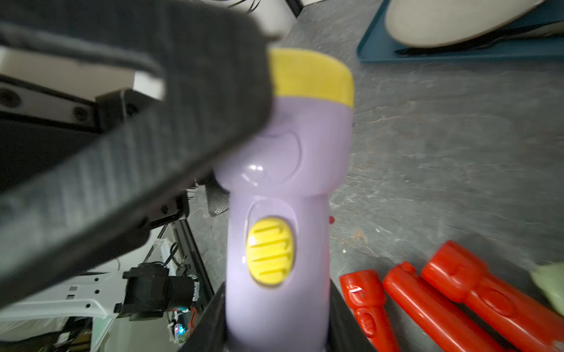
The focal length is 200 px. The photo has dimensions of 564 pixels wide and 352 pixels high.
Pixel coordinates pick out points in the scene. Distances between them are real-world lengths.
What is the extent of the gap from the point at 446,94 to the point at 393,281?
240 mm

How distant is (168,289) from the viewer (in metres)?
0.399

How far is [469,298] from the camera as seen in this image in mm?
168

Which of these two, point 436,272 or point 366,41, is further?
point 366,41

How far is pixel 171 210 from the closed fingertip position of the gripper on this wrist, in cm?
8.0

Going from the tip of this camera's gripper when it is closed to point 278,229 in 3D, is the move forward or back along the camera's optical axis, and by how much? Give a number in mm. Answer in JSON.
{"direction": "back", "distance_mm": 34}

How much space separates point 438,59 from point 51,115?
40.0 centimetres

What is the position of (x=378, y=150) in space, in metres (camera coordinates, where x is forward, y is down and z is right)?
(0.300, -0.035, 0.155)

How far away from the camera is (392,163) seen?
11.04 inches

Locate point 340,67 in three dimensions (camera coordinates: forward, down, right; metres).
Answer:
(0.061, -0.031, 0.020)

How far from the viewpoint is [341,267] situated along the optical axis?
0.275m

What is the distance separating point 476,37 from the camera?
0.843 feet

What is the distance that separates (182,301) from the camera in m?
0.411

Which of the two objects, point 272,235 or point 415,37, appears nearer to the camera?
point 272,235

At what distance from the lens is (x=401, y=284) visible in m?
0.202

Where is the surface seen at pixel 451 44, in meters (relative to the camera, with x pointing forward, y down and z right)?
(0.263, -0.164, 0.235)

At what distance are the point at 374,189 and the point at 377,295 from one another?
129 millimetres

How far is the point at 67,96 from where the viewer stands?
0.081m

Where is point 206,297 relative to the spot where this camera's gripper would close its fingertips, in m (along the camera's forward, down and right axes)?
(0.330, 0.196, -0.151)

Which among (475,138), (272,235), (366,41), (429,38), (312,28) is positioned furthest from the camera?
(312,28)

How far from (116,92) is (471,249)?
12.37 inches

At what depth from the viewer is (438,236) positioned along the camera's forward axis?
0.221 m

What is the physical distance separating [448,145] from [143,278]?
51.6cm

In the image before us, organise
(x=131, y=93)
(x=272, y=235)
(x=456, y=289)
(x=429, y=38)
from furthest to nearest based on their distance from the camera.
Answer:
1. (x=429, y=38)
2. (x=456, y=289)
3. (x=131, y=93)
4. (x=272, y=235)

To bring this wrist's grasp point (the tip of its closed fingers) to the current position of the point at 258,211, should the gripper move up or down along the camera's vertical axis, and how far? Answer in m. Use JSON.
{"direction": "up", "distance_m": 0.040}

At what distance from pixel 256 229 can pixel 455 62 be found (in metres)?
0.366

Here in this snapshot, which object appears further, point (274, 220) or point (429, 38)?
point (429, 38)
